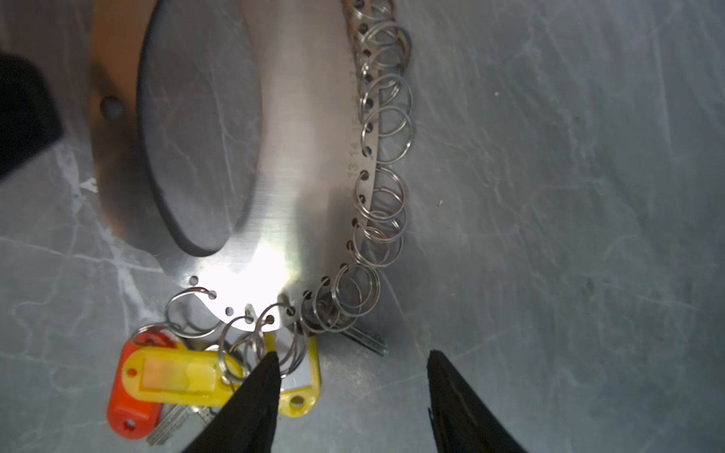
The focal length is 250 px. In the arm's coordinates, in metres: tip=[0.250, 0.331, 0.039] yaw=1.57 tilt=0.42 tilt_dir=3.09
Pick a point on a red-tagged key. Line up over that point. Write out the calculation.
Red-tagged key: at (132, 416)
Going straight down, the gripper lands at: (349, 331)
Offset right in the picture ≈ -0.095 m
Offset up in the picture ≈ -0.031 m
Picture right, in the arm's axes = (cos(yaw), sin(yaw)) = (cos(1.57), sin(1.57)) = (0.001, 1.000)
Picture up, in the arm's axes = (-sin(yaw), cos(yaw)) = (-1.000, 0.001)
Move = offset right * picture right + offset up * picture up = -0.095 * (0.001, 1.000) + (-0.031) * (-1.000, 0.001) = (0.031, -0.095) m
Goal = tip + move = (0.250, 0.331) + (0.031, -0.095) = (0.281, 0.236) m
Length of the move = sqrt(0.031^2 + (-0.095)^2) = 0.100 m
Lined up to begin with (within 0.02 m)? 0.100 >= 0.02, so no
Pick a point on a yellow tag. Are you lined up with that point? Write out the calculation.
Yellow tag: at (177, 376)
Going straight down, the gripper lands at: (349, 331)
Offset right in the picture ≈ -0.074 m
Offset up in the picture ≈ -0.014 m
Picture right, in the arm's axes = (cos(yaw), sin(yaw)) = (cos(1.57), sin(1.57)) = (0.001, 1.000)
Picture up, in the arm's axes = (-sin(yaw), cos(yaw)) = (-1.000, 0.001)
Move = offset right * picture right + offset up * picture up = -0.074 * (0.001, 1.000) + (-0.014) * (-1.000, 0.001) = (0.014, -0.074) m
Goal = tip + move = (0.250, 0.331) + (0.014, -0.074) = (0.264, 0.257) m
Length of the move = sqrt(0.014^2 + (-0.074)^2) = 0.075 m
Lined up (within 0.02 m)? 0.075 >= 0.02, so no
